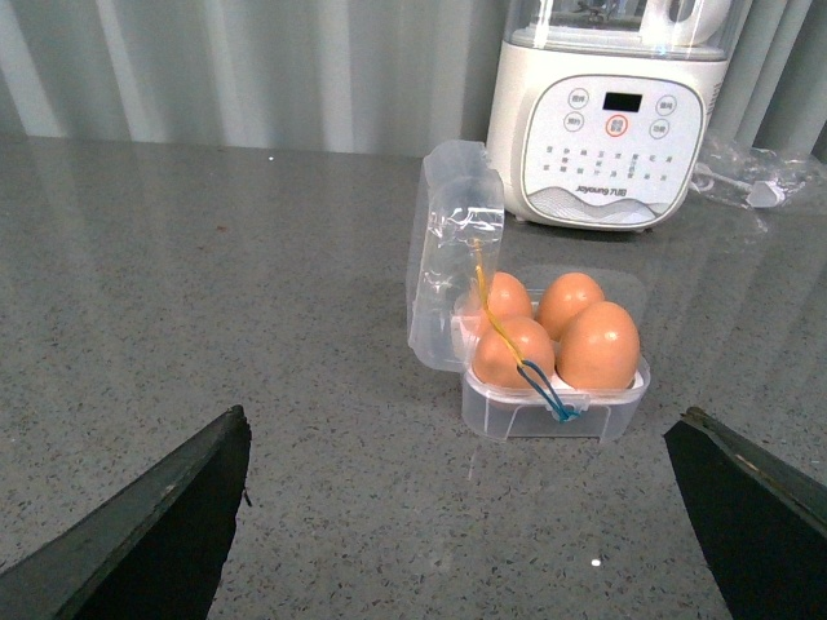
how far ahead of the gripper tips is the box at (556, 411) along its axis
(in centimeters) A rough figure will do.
Approx. 12 centimeters

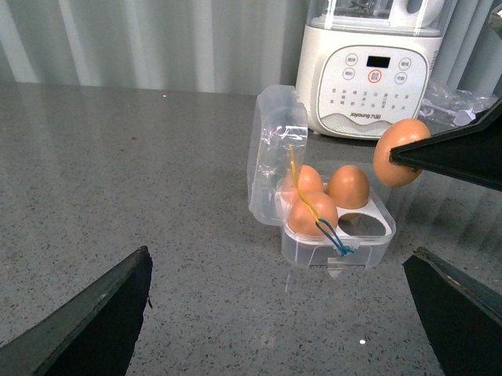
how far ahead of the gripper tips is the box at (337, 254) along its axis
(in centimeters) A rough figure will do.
Approx. 13 centimeters

